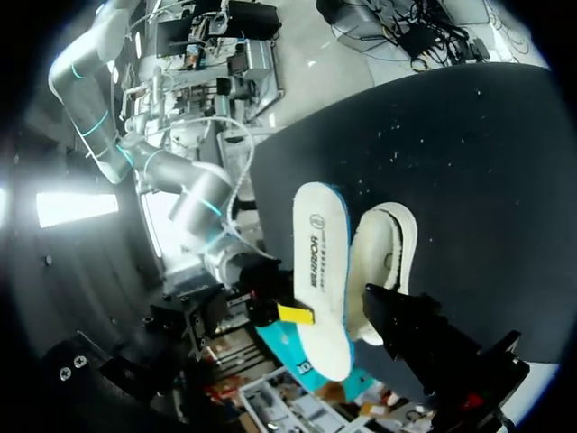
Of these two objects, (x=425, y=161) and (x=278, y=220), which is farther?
(x=278, y=220)

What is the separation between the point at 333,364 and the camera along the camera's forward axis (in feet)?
0.573

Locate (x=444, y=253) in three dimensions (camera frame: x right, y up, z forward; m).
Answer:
(0.195, -0.040, 0.187)

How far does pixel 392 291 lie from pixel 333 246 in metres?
0.065

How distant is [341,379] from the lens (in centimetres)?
16.9

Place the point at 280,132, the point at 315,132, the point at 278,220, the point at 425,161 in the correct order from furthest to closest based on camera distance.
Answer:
the point at 278,220 > the point at 280,132 > the point at 315,132 > the point at 425,161

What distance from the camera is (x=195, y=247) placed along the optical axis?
0.343m

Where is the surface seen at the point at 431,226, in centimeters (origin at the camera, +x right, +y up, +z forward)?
(17.6, -0.7, 19.9)

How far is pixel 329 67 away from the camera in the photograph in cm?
97.4

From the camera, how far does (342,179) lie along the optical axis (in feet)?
1.028

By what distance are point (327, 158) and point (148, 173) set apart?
0.420 metres

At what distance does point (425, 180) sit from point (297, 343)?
1.260 ft

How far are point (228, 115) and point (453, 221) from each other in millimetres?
3151

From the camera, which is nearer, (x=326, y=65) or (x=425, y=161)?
(x=425, y=161)

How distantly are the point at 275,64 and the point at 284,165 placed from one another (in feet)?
5.659

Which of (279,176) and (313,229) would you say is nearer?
(313,229)

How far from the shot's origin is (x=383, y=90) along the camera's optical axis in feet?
0.624

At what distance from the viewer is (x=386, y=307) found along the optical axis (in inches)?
2.86

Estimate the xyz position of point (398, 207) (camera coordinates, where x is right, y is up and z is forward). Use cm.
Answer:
(13.8, 1.8, 22.4)

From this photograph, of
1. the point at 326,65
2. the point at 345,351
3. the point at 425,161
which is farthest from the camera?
the point at 326,65

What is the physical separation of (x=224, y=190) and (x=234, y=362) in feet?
9.804

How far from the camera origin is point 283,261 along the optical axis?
638mm

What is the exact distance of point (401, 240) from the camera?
8.13 inches
